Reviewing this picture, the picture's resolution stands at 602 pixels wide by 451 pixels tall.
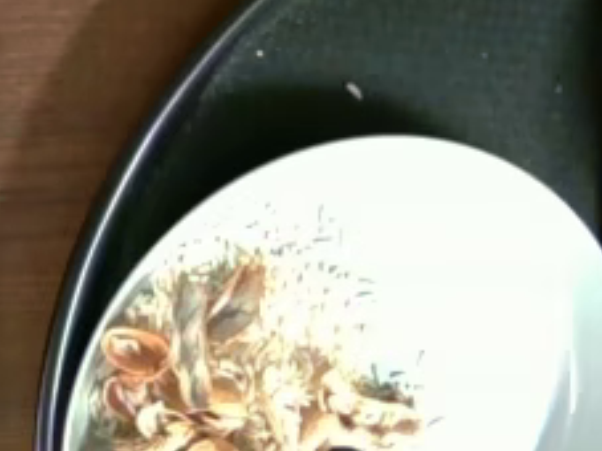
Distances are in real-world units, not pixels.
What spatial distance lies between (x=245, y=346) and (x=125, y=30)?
0.323 ft

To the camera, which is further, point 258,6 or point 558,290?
point 558,290

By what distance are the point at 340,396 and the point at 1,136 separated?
130 mm

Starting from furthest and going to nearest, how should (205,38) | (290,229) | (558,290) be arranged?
(558,290)
(290,229)
(205,38)

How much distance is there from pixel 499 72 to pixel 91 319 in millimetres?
149

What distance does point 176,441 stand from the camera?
248 millimetres

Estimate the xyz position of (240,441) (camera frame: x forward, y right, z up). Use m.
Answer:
(0.255, -0.019, -0.063)

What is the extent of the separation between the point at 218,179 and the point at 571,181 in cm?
12.1

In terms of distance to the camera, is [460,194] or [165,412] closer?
[165,412]

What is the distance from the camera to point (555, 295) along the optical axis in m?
0.30

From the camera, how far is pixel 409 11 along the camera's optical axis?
27.1 centimetres

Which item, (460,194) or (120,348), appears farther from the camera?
(460,194)

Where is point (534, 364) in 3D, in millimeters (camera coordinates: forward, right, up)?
(310, 75, -46)

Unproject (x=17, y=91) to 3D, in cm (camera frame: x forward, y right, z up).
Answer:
(23.3, -8.0, 3.8)

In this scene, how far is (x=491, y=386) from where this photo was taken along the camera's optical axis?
12.12 inches

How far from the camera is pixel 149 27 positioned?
24.4 centimetres

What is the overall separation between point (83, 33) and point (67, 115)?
24 millimetres

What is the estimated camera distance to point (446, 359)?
299 millimetres

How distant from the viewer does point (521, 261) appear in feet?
0.96

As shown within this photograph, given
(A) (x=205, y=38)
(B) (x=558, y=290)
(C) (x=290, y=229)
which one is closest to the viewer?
(A) (x=205, y=38)

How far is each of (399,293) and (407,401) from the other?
0.04 meters

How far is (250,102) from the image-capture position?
0.26 metres

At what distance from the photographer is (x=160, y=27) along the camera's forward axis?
0.25 metres
